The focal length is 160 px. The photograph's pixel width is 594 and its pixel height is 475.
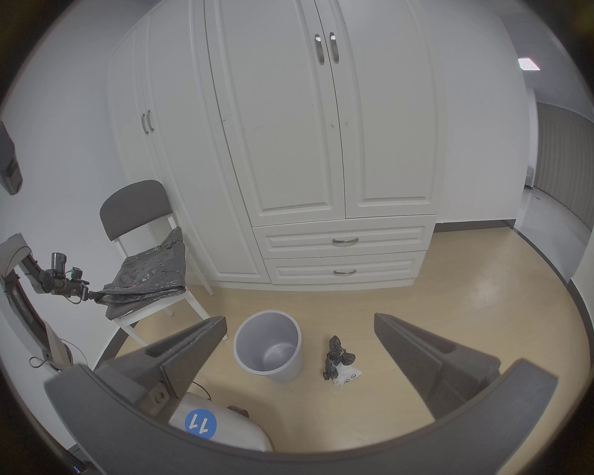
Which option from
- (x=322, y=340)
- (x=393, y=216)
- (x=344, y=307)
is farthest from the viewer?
(x=344, y=307)

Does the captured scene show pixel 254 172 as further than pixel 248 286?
No

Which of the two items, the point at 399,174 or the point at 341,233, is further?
the point at 341,233

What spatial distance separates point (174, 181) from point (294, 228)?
0.616 m

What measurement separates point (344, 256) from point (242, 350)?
0.562 m

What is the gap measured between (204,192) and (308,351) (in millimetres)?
827

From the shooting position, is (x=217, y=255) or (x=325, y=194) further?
(x=217, y=255)

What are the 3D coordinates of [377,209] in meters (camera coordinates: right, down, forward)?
(0.309, -0.110, 0.568)

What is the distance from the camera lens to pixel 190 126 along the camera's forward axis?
1.551 ft

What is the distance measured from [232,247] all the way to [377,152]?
2.466 feet

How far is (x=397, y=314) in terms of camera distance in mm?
659

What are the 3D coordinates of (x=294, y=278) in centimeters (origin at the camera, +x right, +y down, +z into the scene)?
(-1.3, 21.5, 83.5)

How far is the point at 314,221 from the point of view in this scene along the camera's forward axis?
0.636 m

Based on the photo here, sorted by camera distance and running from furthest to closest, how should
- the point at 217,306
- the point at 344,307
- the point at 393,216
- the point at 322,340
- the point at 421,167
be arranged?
the point at 217,306 → the point at 344,307 → the point at 322,340 → the point at 393,216 → the point at 421,167

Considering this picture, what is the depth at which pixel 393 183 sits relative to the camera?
1.657ft

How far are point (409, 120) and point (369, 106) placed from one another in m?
0.140

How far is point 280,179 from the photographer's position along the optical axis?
1.845 feet

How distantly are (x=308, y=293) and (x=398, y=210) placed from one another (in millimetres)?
628

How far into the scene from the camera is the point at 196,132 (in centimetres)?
48.7

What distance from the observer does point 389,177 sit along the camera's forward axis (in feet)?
1.634

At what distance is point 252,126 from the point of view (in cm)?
46.7

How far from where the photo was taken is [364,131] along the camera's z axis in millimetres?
431

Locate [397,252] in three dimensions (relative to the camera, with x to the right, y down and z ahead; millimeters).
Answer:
(456, 65, 654)
